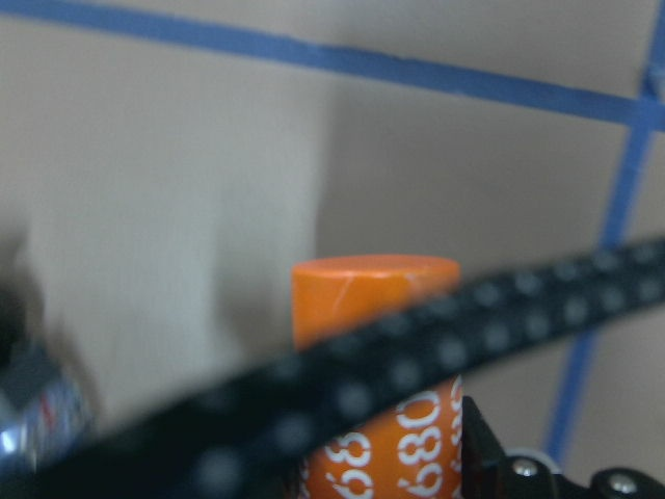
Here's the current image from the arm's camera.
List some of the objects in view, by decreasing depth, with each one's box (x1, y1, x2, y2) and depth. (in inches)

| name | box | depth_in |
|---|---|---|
| blue tape | [544, 0, 665, 465] | 7.0 |
| blue tape | [0, 0, 635, 124] | 6.8 |

